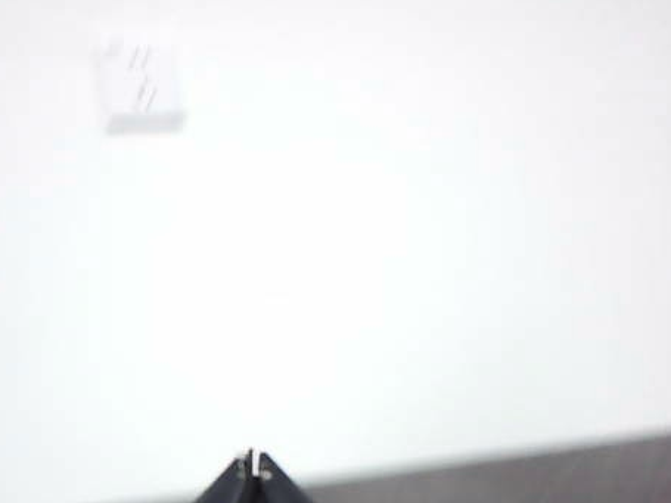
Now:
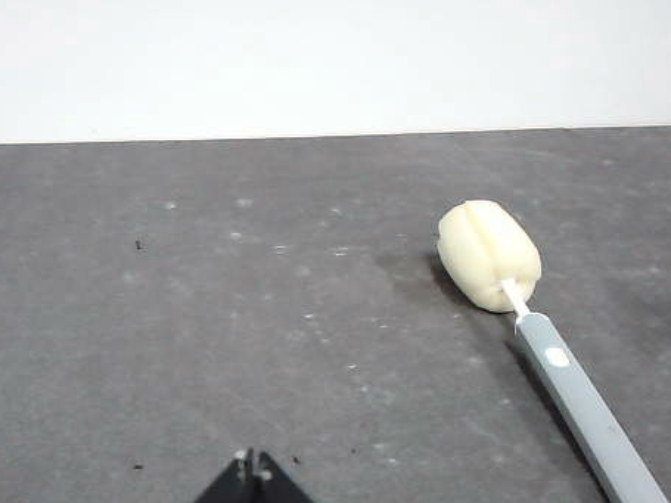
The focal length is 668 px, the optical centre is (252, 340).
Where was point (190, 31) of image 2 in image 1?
[166, 426]
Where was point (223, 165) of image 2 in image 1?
out of view
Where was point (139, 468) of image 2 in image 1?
out of view
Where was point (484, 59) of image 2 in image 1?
[415, 417]
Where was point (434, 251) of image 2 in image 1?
out of view
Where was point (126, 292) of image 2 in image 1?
out of view
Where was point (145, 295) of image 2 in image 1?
out of view
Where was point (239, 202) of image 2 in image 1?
out of view
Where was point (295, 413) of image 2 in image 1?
out of view
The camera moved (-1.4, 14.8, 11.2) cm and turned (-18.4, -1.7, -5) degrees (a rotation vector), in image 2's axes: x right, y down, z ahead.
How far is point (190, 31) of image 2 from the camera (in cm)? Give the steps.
Same point in image 1: (166, 426)
Lens distortion: small
With the camera's turn undone = (166, 426) rotated by (18.4, 1.7, 5) degrees = (188, 203)
Disparity in y = 203 - 31 = 172 px
Pixels from centre = 203 - 340 = -137 px
Depth = (focal length · move down - pixels from centre · move ahead) / disparity = (668 · 14.8 - (-137) · 11.2) / 172 = (9886.4 - (-1534.4)) / 172 = 11420.8 / 172 = 66.4 cm
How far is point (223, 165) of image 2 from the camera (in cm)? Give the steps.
Same point in image 1: out of view, so can't triangulate
Depth by eye ≈ 66.5 cm
